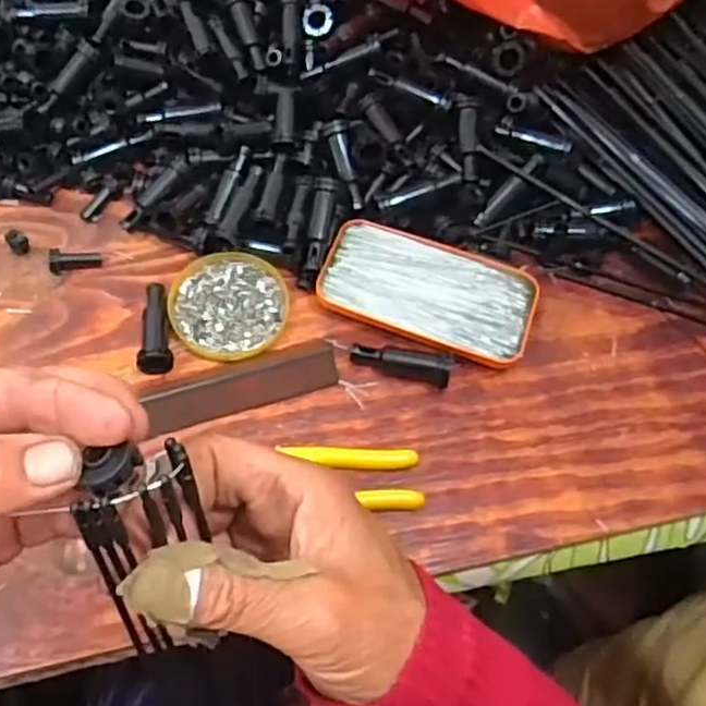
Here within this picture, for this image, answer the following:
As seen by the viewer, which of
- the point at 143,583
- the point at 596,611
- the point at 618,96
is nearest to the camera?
the point at 143,583

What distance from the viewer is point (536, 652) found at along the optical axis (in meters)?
1.237

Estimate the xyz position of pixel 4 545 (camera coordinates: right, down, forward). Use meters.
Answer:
(-0.123, 0.068, 0.256)

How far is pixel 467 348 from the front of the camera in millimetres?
518

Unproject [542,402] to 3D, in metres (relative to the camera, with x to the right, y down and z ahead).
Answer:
(0.122, 0.031, 0.522)

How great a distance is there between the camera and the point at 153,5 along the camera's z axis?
578 millimetres

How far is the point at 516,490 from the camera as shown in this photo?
1.601 ft

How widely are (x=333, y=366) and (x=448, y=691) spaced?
27.3cm

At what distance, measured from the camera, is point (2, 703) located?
0.960 metres

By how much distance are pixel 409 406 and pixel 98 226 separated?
10.74 inches

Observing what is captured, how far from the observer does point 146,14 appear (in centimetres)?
56.4

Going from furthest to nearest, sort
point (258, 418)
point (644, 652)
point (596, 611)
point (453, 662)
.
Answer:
point (596, 611) > point (644, 652) > point (258, 418) > point (453, 662)

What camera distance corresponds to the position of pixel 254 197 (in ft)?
1.762

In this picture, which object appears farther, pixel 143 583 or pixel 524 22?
pixel 524 22

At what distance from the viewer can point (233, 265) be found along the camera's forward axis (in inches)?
21.28

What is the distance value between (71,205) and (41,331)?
0.114 meters

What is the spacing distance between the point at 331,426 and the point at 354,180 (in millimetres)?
184

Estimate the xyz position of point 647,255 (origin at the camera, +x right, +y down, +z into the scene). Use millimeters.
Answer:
(207, -72, 566)

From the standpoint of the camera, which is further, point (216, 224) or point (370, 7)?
point (370, 7)

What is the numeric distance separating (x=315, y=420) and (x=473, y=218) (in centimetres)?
19.4

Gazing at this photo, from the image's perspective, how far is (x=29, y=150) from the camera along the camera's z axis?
0.545 metres

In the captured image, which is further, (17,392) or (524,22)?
(524,22)

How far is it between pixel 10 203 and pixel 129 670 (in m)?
0.359
